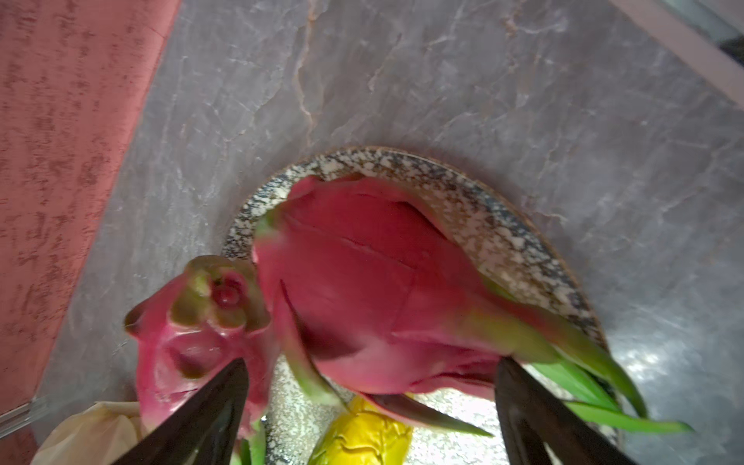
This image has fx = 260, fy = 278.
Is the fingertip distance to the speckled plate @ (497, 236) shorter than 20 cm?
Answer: yes
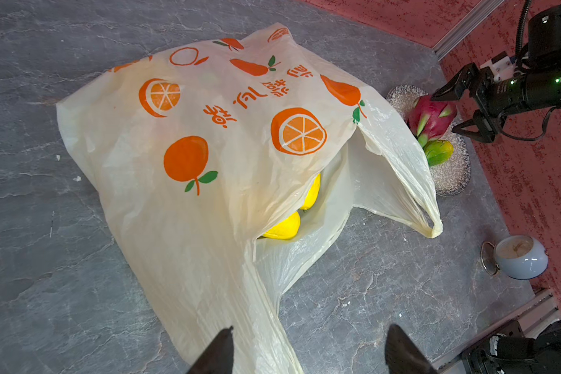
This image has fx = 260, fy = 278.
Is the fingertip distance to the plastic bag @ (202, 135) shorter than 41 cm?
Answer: yes
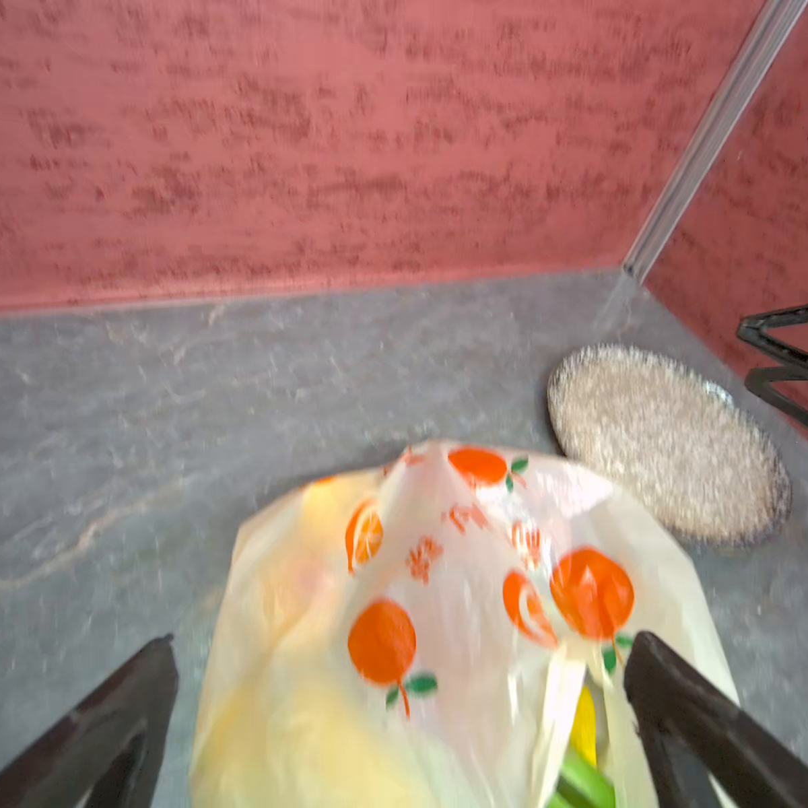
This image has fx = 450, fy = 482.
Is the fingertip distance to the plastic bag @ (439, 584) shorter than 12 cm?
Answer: no
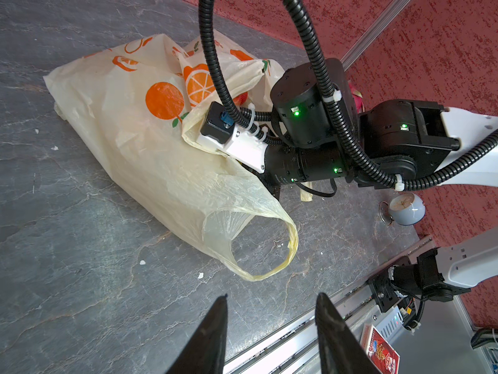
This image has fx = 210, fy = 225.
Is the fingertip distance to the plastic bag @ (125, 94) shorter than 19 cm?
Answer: no
